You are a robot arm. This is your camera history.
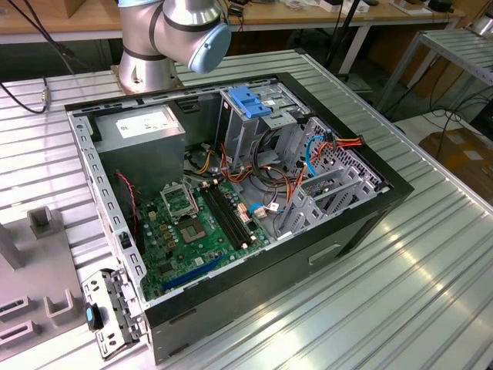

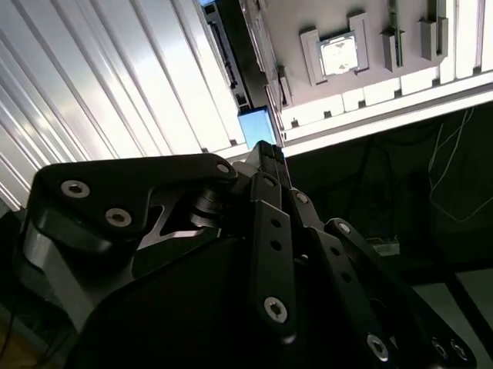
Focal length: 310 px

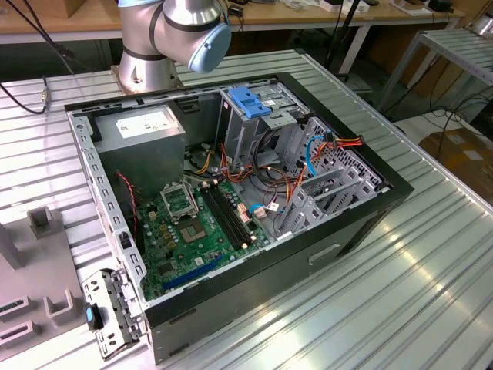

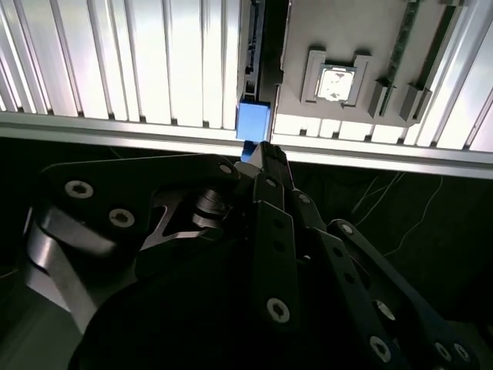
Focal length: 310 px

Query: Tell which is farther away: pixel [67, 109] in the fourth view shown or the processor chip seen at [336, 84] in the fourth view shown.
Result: It would be pixel [67, 109] in the fourth view shown.
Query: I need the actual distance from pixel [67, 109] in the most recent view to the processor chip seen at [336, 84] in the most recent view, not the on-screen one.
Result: That's roughly 0.325m.
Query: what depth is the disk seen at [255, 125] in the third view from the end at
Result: About 0.203m from the camera.
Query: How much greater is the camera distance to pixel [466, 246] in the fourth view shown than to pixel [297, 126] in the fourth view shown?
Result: Pixel [466, 246] in the fourth view shown is farther by 1.163m.
